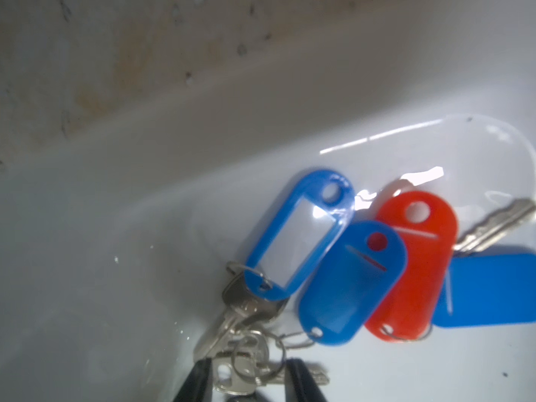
Which ways, and how much each, should the gripper shift so its fingertips land on the silver key at column 504, row 219 (mm)? Use a full sentence. -> Along the gripper's own axes, the silver key at column 504, row 219 is offset from the fingertips by 78 mm to the right, 54 mm up and 10 mm forward.
Check the distance from my fingertips to the red tag at column 398, row 322. Answer in mm. Use a full sentence. -> The straight-line distance between the gripper tips and the red tag at column 398, row 322 is 53 mm.
Relative to my gripper, is the blue tag at column 361, row 270 on the left or the right? Use a full sentence. -> Measured against the claw, the blue tag at column 361, row 270 lies right.
How much more forward travel do the fingers need to be level with the blue tag at column 361, row 270 (mm)? Use a full sentence. -> The remaining forward travel before the fingers are even with the blue tag at column 361, row 270 is 5 mm.
